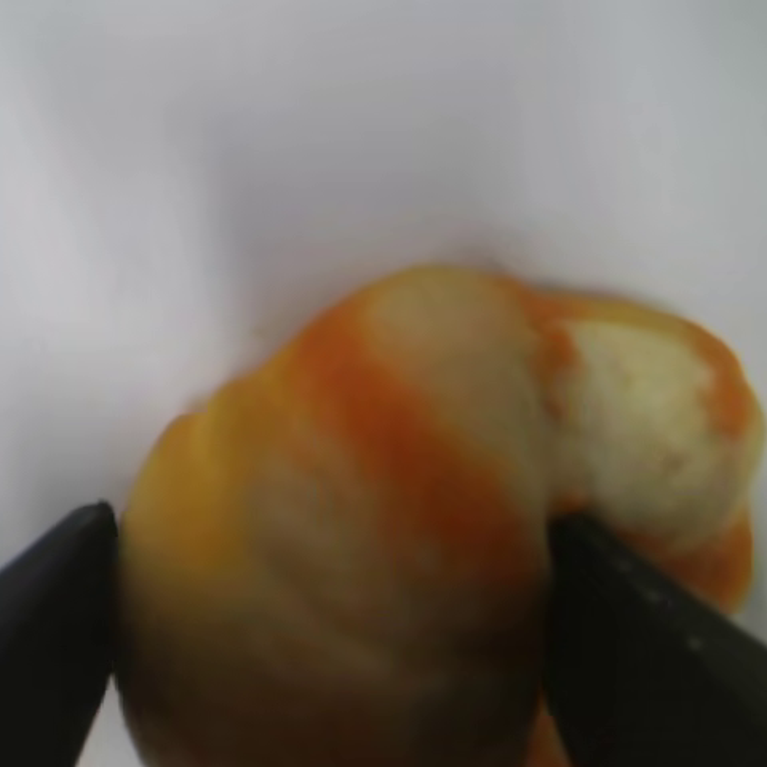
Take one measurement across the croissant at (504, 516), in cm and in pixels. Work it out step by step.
Real span ≈ 9.8 cm
Edges: (123, 516), (748, 516)
Span in the image = 748 − 123 = 625 px
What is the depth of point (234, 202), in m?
0.119
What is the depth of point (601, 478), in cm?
11.3
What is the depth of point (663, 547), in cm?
11.7
